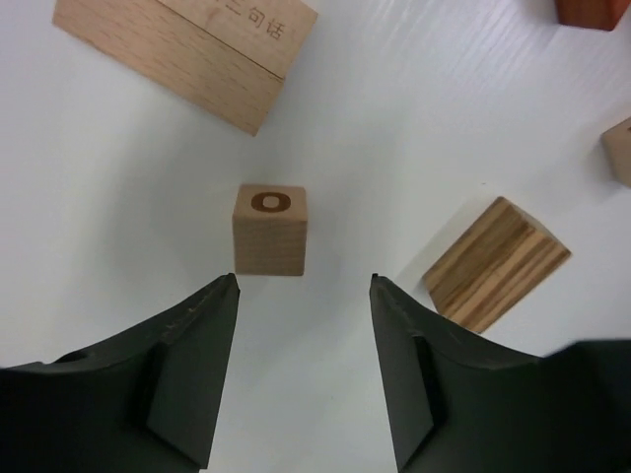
* **real distance point (441, 178) to point (114, 19) (centimeters):** 14
* **closer: point (441, 178) or point (200, 432):** point (200, 432)
* **greater camera distance (point (239, 270), point (114, 19)):** point (239, 270)
* **point (513, 148) camera depth (centimeters):** 17
* **line length point (479, 204) to point (239, 270) (centimeters):** 12
* **camera range to point (157, 324) (centimeters):** 10
* **estimated depth of point (479, 204) (centimeters):** 19
